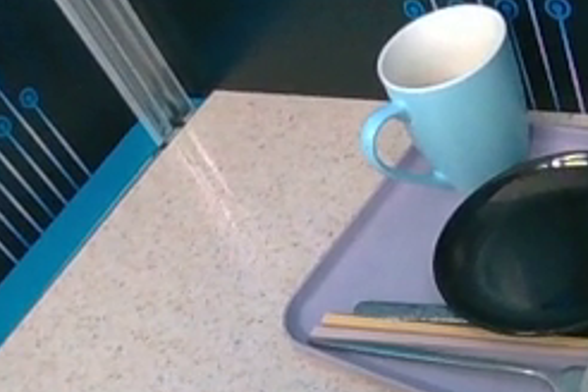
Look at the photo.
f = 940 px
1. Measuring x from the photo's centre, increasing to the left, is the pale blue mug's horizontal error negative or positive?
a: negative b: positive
a
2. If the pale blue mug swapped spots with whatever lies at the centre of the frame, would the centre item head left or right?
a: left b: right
b
